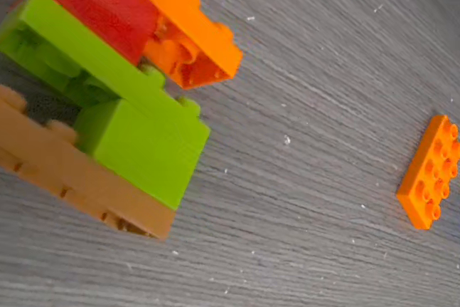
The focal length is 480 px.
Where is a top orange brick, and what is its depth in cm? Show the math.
Location: (432, 169)
Edge pixels: (411, 220), (454, 125)
Size in the image = sqrt((454 - 411)**2 + (220 - 125)**2) = 104 px
True size ~ 6.6 cm
Distance from the camera = focal length * true size / size in the image = 480 * 6.6 / 104 = 30.5 cm
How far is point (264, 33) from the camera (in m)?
0.217
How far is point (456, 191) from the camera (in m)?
0.340
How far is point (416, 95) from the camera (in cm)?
30.2
